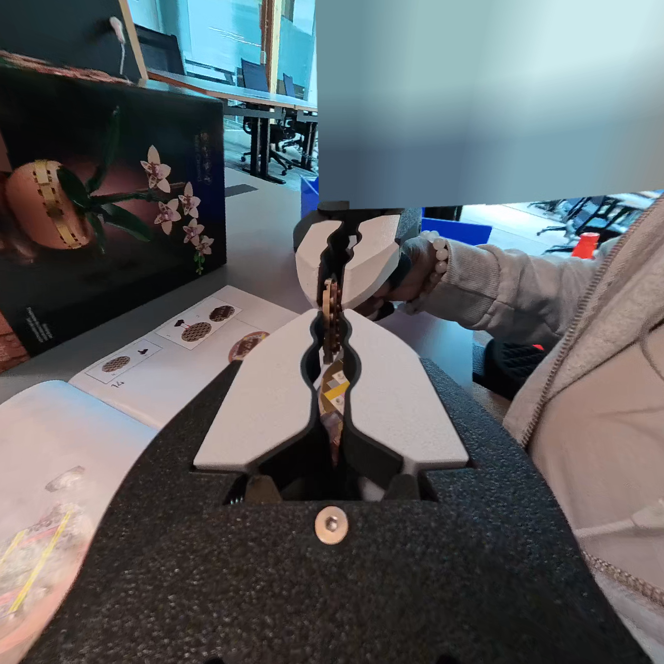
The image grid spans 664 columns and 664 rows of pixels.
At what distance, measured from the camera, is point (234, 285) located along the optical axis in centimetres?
37.4

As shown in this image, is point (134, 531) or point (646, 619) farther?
point (646, 619)

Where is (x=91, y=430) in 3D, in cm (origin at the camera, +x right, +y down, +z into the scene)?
(-16.3, 6.7, 18.9)

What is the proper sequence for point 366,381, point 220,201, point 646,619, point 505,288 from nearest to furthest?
point 366,381 → point 646,619 → point 505,288 → point 220,201

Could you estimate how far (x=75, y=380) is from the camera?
224 millimetres

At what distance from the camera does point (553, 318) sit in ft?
0.939

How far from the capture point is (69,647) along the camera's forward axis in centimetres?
4.0

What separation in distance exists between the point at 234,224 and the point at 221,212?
0.607 feet

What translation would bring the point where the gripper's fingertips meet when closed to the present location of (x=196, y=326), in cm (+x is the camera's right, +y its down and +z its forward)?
(-14.6, 0.3, 15.7)

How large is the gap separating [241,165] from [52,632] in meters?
4.199

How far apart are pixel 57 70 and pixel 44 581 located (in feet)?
1.019

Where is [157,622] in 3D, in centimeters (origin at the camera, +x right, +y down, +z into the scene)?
(-2.5, 4.1, 4.0)

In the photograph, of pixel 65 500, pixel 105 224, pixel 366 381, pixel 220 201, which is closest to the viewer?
pixel 366 381

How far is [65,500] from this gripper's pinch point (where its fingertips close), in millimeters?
189

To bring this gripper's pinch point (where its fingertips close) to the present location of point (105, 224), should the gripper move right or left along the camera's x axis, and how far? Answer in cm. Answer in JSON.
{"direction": "left", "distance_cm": 19.6}

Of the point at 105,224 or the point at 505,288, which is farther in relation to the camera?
the point at 505,288

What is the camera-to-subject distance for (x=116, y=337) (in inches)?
10.52

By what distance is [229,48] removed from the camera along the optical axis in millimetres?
4053

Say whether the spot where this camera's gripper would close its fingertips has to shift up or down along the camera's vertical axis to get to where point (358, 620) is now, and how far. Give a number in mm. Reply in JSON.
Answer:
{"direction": "down", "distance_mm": 50}

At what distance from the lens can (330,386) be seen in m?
0.196

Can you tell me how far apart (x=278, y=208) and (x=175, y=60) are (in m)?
3.117

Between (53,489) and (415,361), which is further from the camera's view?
(53,489)

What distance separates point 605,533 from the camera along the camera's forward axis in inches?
5.09

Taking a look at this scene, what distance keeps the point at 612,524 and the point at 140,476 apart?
7.60 inches

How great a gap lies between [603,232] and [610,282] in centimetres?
391.5

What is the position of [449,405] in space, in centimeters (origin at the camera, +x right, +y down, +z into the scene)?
(3.3, 2.0, 7.8)

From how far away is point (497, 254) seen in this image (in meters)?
0.284
